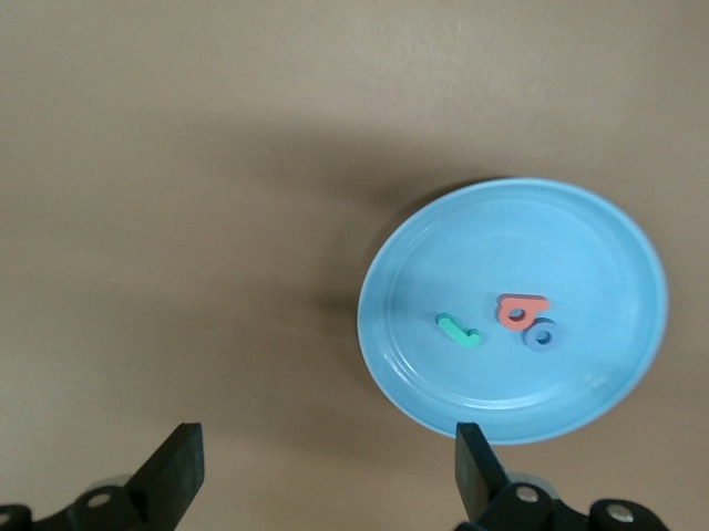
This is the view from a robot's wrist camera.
is the spot at column 23, row 375 nearer to camera compared to the spot at column 381, row 347
Write 1 for yes and 0 for no.
0
I'd like the distance from the camera to the spot at column 314, row 210. Give it in cm. Tell me briefly.
28.7 centimeters or so.
How far are the spot at column 314, row 210 and the spot at column 684, row 469 from each other? Give it in cm. Tell me briefly.
About 35.3 centimeters.
Assess if the spot at column 684, row 469 is at a larger distance from the camera than the spot at column 170, row 56. Write 1 for yes and 0 for no.
1
What's the depth to the spot at column 506, row 100? Give it in cm. Tell me briefly.
Looks like 25.4 centimeters.
